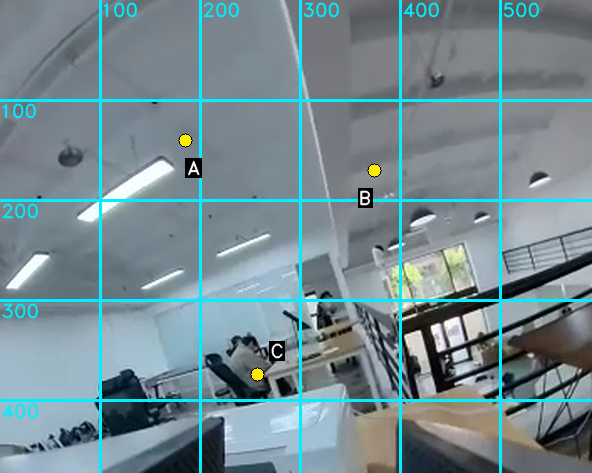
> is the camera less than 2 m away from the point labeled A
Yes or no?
no
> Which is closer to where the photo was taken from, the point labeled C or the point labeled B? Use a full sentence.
Of the point labeled C and the point labeled B, the camera is closer to the point labeled C.
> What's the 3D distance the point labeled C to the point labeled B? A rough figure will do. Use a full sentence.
The segment joining the point labeled C and the point labeled B has a length of 4.2 m.
